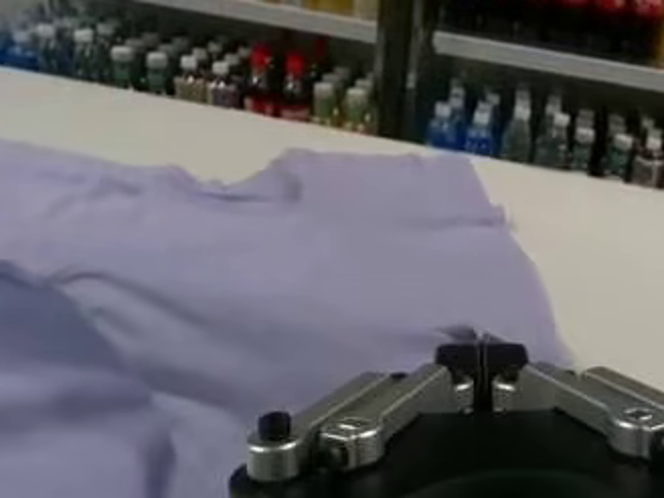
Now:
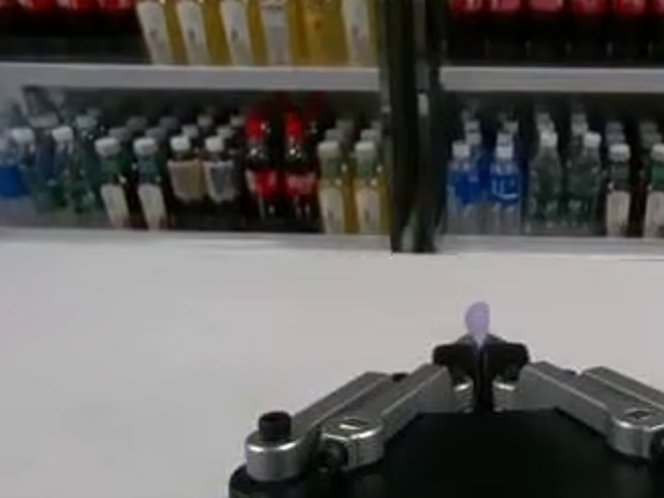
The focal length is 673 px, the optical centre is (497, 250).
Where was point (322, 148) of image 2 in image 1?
[318, 88]
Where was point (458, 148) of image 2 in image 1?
[440, 108]
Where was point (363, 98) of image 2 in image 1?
[360, 48]
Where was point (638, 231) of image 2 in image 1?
hidden
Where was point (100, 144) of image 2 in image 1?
[115, 51]
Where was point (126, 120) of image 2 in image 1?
[142, 34]
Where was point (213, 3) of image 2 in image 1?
out of view
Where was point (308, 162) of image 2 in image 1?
[303, 99]
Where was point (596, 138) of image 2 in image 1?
[565, 119]
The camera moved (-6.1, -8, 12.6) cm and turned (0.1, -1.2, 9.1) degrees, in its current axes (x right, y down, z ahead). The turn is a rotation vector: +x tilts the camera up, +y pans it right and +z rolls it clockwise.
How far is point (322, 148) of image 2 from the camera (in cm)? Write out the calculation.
Same point in image 1: (318, 88)
Lens distortion: small
Without the rotation = (318, 88) rotated by (-0.1, 1.2, -9.1) degrees = (310, 119)
Shift in y = 119 - 148 = -29 px
Pixels from centre = 119 - 250 = -131 px
Depth = (focal length × move down - pixels from centre × move ahead) / shift = (673 × (-8) - (-131) × 12.6) / (-29) = (-5384 - (-1650.6)) / (-29) = -3733.4 / (-29) = 128.7 cm
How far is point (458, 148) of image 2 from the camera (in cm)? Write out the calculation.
Same point in image 1: (440, 108)
Lens distortion: small
Without the rotation = (440, 108) rotated by (-0.1, 1.2, -9.1) degrees = (433, 119)
Shift in y = 119 - 148 = -29 px
Pixels from centre = 119 - 250 = -131 px
Depth = (focal length × move down - pixels from centre × move ahead) / shift = (673 × (-8) - (-131) × 12.6) / (-29) = (-5384 - (-1650.6)) / (-29) = -3733.4 / (-29) = 128.7 cm
